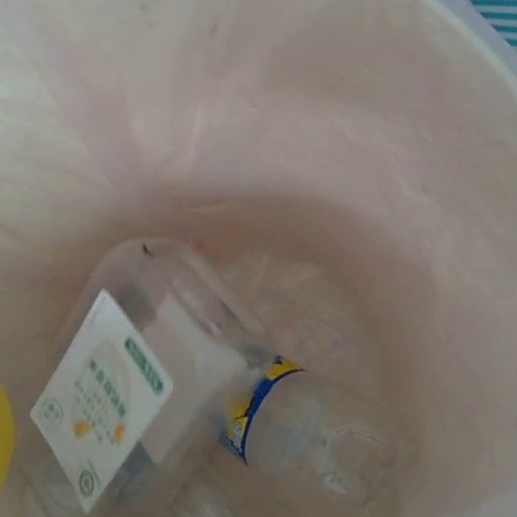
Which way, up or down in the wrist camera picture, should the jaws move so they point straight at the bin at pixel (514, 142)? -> Up
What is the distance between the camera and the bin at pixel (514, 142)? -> ~12.0 centimetres
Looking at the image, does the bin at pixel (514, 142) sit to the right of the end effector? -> Yes
